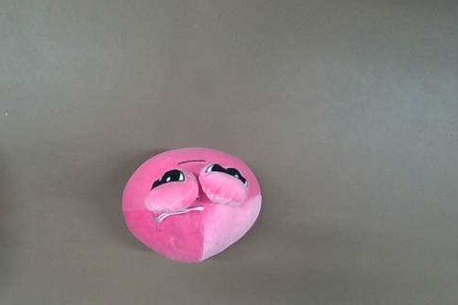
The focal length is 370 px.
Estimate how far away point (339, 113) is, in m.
0.554
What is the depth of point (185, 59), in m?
0.533
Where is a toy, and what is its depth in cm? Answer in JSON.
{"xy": [191, 200], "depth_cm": 39.0}
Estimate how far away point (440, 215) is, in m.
0.590
